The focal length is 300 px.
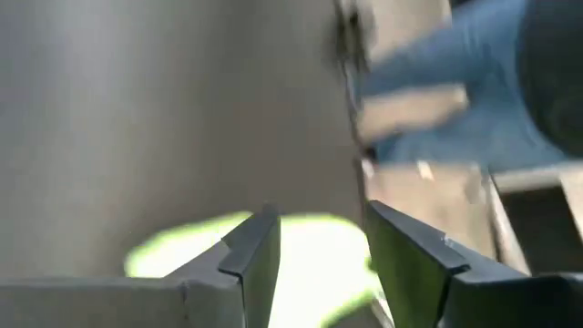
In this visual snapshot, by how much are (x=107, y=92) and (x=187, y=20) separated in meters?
0.105

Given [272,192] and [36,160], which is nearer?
[36,160]

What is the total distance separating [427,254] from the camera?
0.065 meters

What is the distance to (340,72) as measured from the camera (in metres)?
0.368

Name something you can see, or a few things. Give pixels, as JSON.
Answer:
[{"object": "towel", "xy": [310, 251]}]

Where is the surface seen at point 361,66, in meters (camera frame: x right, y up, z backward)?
(0.083, 0.124, -0.365)

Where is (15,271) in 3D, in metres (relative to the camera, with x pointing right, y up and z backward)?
(-0.197, -0.075, -0.207)

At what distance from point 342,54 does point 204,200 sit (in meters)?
0.248

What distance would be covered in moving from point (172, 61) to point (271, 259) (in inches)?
9.92

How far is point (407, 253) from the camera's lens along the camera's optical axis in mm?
72

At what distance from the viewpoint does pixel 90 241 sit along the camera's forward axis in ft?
0.751

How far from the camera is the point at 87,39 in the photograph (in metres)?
0.249

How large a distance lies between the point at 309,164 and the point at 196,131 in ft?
0.405

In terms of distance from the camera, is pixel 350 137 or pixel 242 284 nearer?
pixel 242 284

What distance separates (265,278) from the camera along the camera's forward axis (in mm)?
81

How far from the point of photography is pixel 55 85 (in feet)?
0.766

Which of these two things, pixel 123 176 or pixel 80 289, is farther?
pixel 123 176

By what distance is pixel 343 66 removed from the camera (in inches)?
14.63
